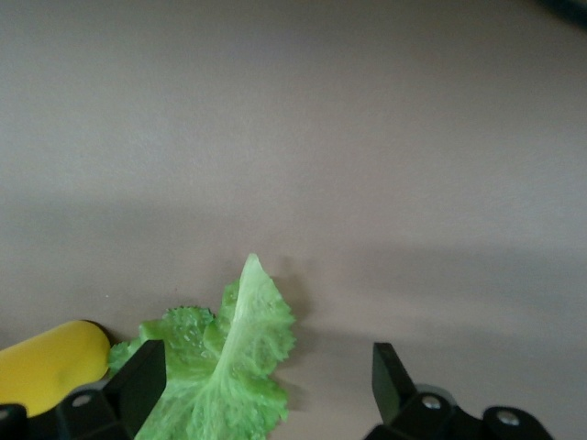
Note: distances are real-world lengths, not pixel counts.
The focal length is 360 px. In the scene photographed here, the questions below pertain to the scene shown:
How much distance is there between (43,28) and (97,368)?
24.0cm

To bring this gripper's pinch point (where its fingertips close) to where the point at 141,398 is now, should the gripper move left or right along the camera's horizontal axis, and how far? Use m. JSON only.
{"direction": "left", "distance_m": 0.045}

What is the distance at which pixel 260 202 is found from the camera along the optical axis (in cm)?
23.9

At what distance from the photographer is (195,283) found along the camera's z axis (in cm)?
24.6

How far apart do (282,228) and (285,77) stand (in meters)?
0.10

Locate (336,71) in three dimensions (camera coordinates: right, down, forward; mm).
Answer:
(26, -98, 232)

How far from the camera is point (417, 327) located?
0.765 feet

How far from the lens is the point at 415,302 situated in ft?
0.76

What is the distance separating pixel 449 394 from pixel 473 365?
0.03 meters

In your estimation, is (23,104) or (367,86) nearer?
(367,86)

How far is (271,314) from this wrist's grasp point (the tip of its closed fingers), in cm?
4.3

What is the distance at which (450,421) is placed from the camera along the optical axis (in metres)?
0.10

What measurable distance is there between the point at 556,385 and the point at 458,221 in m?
0.12

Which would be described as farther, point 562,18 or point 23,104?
point 23,104

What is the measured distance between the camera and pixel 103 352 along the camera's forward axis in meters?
0.24

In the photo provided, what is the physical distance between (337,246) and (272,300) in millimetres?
59

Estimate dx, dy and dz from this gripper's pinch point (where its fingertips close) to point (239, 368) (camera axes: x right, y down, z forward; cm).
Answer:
(-2.4, 3.2, 5.7)

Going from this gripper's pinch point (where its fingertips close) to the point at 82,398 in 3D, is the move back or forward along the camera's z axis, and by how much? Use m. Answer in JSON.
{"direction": "back", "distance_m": 0.057}

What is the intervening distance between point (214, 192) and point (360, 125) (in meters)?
0.11

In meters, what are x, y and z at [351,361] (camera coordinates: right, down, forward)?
(0.038, 0.094, 0.238)

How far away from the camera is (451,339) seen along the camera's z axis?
0.23 m

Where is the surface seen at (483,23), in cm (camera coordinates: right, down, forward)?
(11.9, -12.5, 22.2)

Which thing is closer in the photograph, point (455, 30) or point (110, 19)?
point (455, 30)

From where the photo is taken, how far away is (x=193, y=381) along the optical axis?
0.746 ft

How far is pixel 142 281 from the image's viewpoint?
9.84 inches
